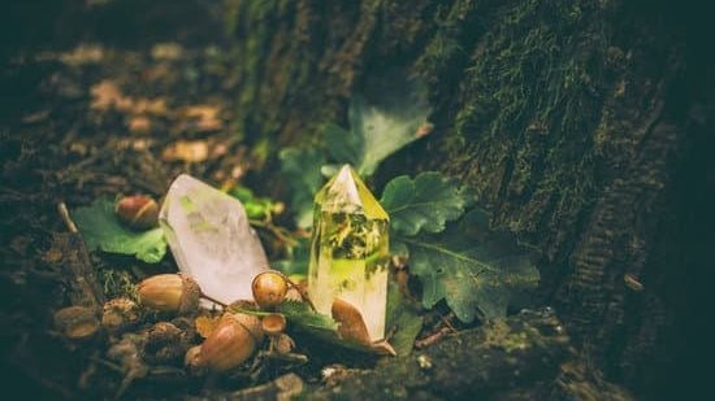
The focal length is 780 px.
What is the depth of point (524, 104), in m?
0.317
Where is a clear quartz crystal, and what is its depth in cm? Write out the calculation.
Location: (350, 251)
Edges: (341, 169), (372, 340)
Size in the image = √((372 - 341)² + (340 - 169)²) = 174 px
Actual size ≈ 6.9 cm
Depth = focal length · actual size / size in the image = 780 · 6.9 / 174 = 30.9 cm
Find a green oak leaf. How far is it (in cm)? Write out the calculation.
Location: (468, 266)
Edges: (393, 249), (537, 282)
Size in the image = √((537 - 393)² + (282 - 249)²) = 148 px
Actual size ≈ 6.0 cm
Depth = focal length · actual size / size in the image = 780 · 6.0 / 148 = 31.6 cm
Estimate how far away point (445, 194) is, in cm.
32.7
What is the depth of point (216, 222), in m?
0.336
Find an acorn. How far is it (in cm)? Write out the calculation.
Location: (229, 343)
Edges: (193, 366), (259, 319)
Size in the image = √((259 - 193)² + (366 - 319)²) = 81 px
Actual size ≈ 2.9 cm
Depth = focal length · actual size / size in the image = 780 · 2.9 / 81 = 27.9 cm
